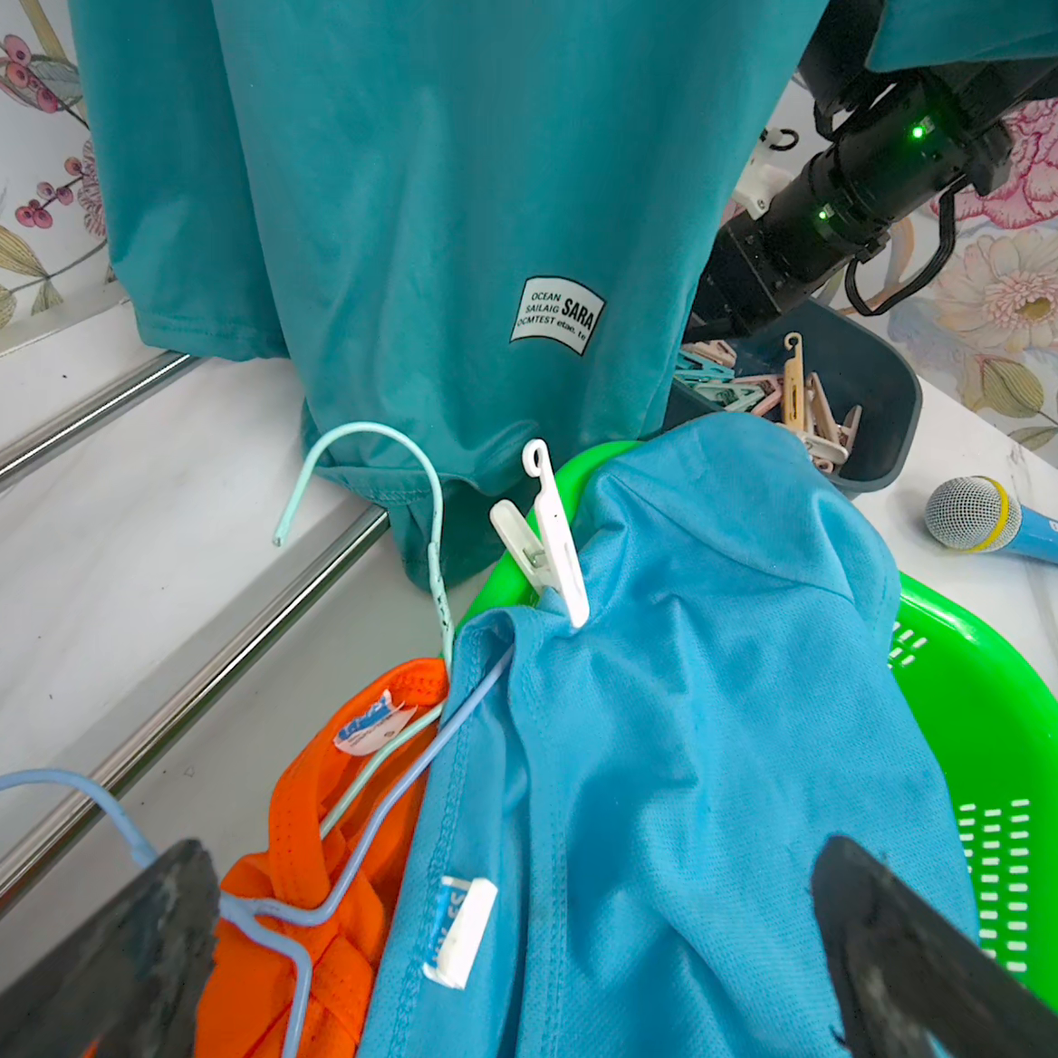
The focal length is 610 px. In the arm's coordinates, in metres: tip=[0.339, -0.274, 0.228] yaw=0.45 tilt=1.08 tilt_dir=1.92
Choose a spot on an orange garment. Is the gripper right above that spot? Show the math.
Orange garment: at (306, 828)
Going straight down, the gripper lands at: (452, 919)
Offset right in the image ≈ -0.044 m
Offset up in the image ≈ 0.020 m
Image right, in the arm's axes = (cos(yaw), sin(yaw)) = (cos(0.45), sin(0.45)) = (0.900, 0.435)
Image up, in the arm's axes = (-sin(yaw), cos(yaw)) = (-0.435, 0.900)
Move = offset right × image right + offset up × image up = -0.044 × (0.900, 0.435) + 0.020 × (-0.435, 0.900) = (-0.048, -0.001) m
Goal = tip + move = (0.339, -0.274) + (-0.048, -0.001) = (0.291, -0.275) m
Length of the move = √((-0.048)² + (-0.001)²) = 0.048 m
Lined up (within 0.02 m)? 0.048 ≥ 0.02, so no
